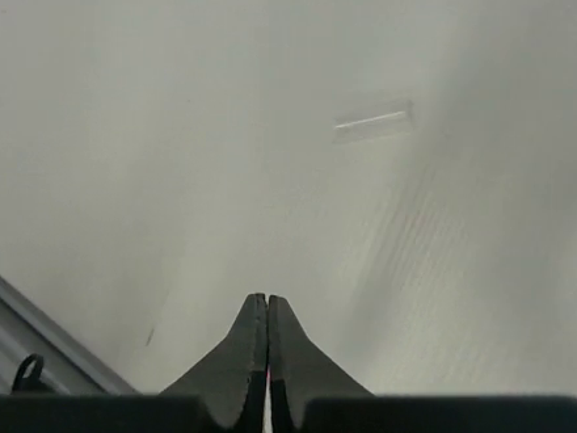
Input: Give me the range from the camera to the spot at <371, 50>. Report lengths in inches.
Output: 10.5
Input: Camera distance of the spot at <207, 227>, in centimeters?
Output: 31.8
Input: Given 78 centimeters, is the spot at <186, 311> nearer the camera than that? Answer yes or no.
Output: yes
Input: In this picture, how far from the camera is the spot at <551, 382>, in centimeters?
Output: 22.5
